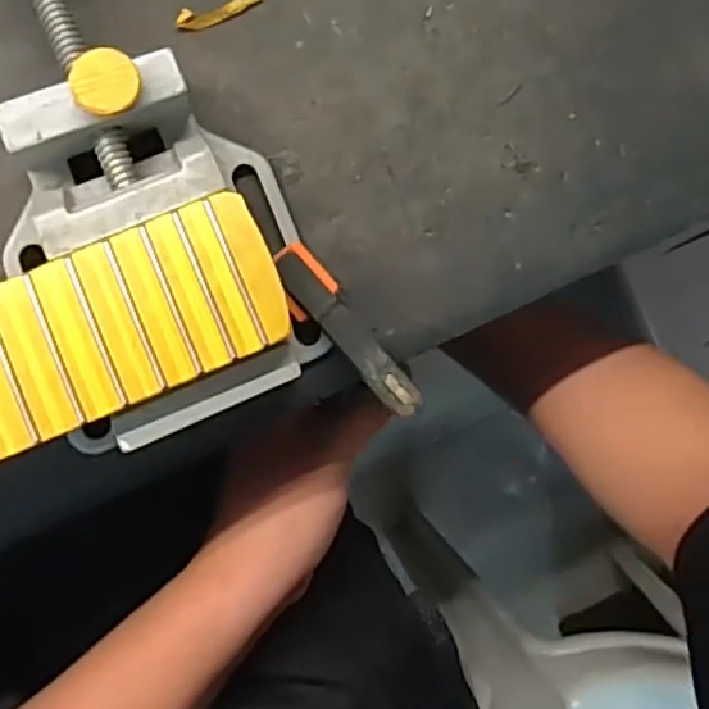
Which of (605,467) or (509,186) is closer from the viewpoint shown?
(509,186)

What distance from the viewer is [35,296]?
0.25 meters

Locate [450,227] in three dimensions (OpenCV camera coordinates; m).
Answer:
(0.042, -0.057, 0.328)

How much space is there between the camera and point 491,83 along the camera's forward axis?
1.065 ft

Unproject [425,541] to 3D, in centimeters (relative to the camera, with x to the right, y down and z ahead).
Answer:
(9.0, 23.2, 104.5)

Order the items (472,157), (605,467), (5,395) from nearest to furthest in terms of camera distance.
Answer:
(5,395), (472,157), (605,467)

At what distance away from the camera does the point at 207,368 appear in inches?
10.17

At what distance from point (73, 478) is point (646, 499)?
298mm

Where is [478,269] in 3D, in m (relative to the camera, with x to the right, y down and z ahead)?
(0.055, -0.039, 0.330)

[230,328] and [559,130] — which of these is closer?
[230,328]

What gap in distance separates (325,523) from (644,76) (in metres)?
0.27

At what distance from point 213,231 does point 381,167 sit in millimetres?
99

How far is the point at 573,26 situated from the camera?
32.7cm

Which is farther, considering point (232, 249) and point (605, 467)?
point (605, 467)

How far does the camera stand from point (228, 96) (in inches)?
12.14

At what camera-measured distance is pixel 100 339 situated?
251 millimetres

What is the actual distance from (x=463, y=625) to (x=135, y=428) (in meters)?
0.65

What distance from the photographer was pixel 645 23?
0.33 metres

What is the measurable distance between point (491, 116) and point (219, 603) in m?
0.26

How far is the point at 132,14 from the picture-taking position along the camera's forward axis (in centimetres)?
30.1

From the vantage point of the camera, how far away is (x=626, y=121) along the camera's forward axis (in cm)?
33.1

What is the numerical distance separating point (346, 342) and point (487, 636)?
603mm

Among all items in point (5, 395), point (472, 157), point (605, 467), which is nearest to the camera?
point (5, 395)
